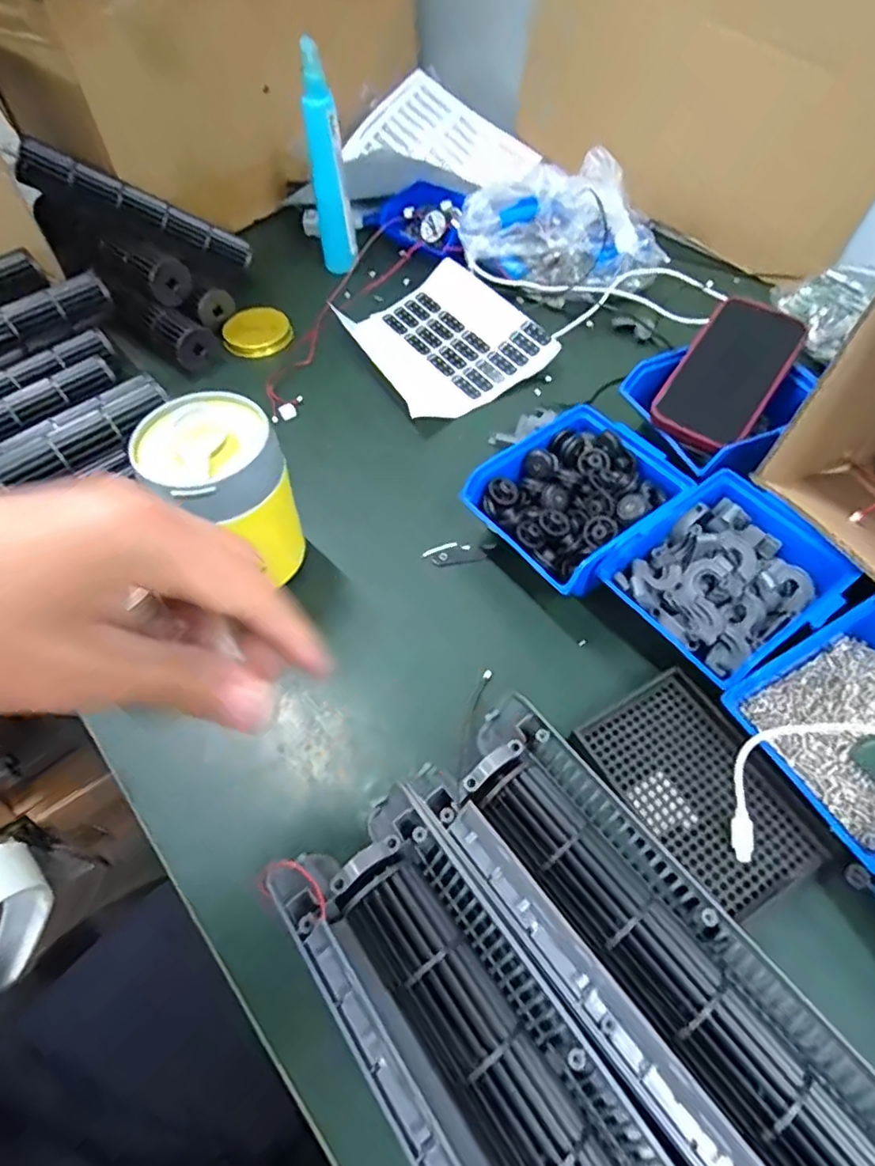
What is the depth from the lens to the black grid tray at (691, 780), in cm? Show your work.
Opposite edges: (623, 700), (787, 888)
Physical size across the view ~ 15.0 cm
Size in pixels = sqrt((787 - 623)**2 + (888 - 700)**2) = 249 px
Focal length ~ 620 px
Depth = focal length * physical size / size in pixels = 620 * 15.0 / 249 = 37.3 cm
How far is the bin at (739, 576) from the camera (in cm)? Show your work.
Opposite edges: (673, 498), (818, 628)
Physical size across the view ~ 13.5 cm
Size in pixels = sqrt((818 - 673)**2 + (628 - 498)**2) = 195 px
Depth = focal length * physical size / size in pixels = 620 * 13.5 / 195 = 42.9 cm
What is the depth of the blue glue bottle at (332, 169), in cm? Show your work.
Opposite edges: (307, 35), (342, 275)
Physical size across the view ~ 25.6 cm
Size in pixels = sqrt((342 - 307)**2 + (275 - 35)**2) = 243 px
Depth = focal length * physical size / size in pixels = 620 * 25.6 / 243 = 65.3 cm
